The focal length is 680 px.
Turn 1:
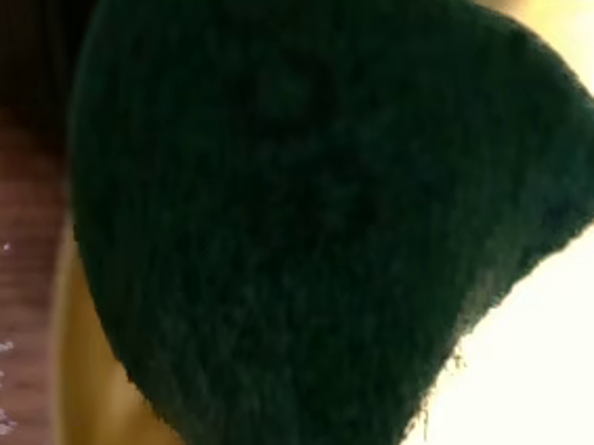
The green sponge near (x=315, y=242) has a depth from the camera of 6.9 centimeters.
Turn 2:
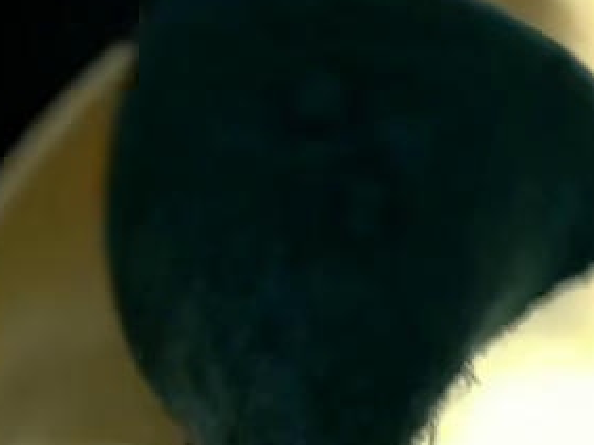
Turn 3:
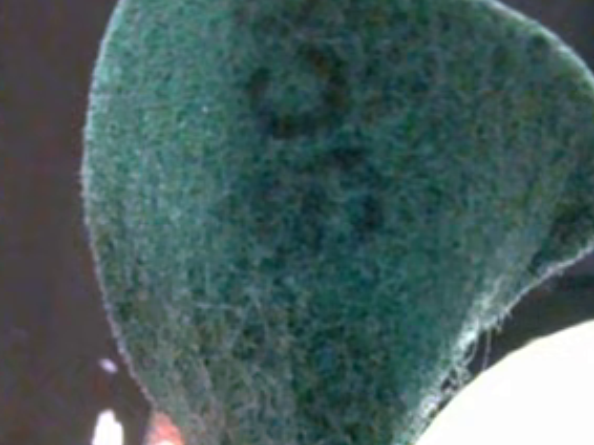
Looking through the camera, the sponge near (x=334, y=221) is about 7.0 centimeters away.
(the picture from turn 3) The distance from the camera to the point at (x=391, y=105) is 7.3 centimeters.
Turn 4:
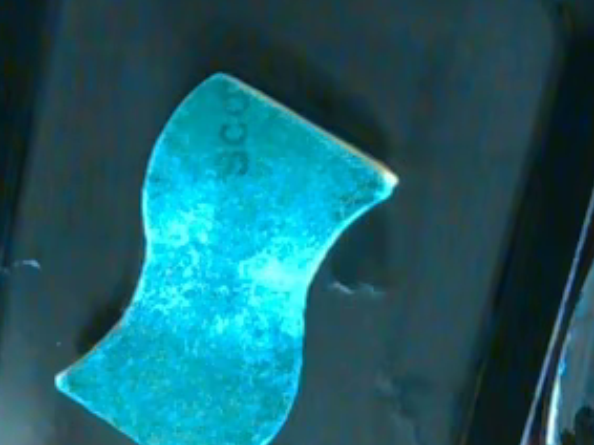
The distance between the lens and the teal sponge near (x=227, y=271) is 21.1 centimeters.
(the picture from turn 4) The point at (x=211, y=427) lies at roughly 21.8 centimeters from the camera.
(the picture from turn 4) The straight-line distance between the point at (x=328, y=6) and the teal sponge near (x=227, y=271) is 9.4 centimeters.
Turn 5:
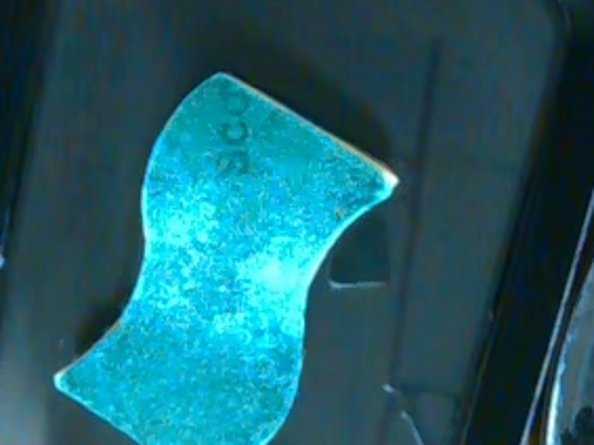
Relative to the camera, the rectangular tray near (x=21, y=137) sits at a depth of 23.0 centimeters.
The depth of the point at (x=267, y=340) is 21.7 centimeters.
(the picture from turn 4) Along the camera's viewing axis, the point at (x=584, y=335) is 23.7 centimeters out.
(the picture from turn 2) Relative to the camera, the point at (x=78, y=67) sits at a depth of 9.7 centimeters.
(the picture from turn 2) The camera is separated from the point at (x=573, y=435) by 11.6 centimeters.
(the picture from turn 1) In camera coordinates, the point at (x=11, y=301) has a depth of 11.9 centimeters.
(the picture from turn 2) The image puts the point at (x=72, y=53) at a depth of 9.7 centimeters.
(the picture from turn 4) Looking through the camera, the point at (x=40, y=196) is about 23.5 centimeters away.
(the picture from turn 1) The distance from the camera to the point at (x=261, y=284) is 6.9 centimeters.
